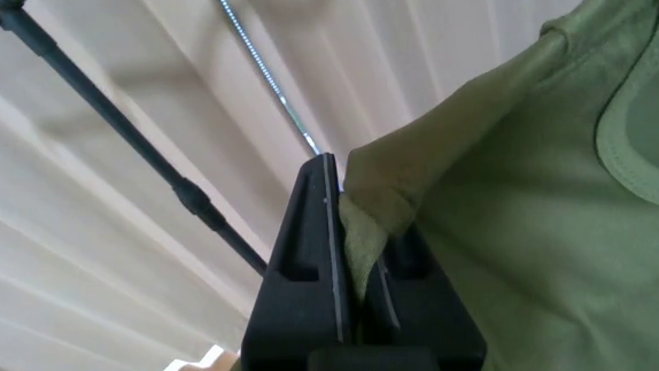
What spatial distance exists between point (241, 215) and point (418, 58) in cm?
50.6

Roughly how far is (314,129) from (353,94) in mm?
111

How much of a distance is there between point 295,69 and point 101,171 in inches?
16.74

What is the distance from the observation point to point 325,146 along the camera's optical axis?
29.72 inches

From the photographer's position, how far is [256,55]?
0.62m

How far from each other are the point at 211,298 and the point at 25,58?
2.565 ft

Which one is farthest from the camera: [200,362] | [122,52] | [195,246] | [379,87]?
[200,362]

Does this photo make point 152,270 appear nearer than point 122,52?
No

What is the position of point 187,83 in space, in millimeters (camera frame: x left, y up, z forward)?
(257, 186, 674)

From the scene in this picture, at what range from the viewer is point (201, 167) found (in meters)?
0.76

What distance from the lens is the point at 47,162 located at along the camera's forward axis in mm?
714

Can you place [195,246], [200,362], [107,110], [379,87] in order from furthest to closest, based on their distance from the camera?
[200,362] → [195,246] → [379,87] → [107,110]

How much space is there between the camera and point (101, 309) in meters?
1.03

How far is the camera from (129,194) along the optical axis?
760 millimetres

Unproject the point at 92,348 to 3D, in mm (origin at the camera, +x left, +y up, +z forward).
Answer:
(752, -518, 1164)

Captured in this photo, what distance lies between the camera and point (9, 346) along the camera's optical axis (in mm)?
1069

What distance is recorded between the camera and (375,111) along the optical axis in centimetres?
78.5

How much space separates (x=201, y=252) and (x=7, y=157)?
43.8 centimetres

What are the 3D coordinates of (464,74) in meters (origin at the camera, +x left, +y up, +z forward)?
(-0.269, 0.224, 0.768)

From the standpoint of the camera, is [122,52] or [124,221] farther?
[124,221]

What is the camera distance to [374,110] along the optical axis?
2.568 feet

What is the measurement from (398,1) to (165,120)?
0.46 metres

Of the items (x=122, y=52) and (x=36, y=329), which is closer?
(x=122, y=52)
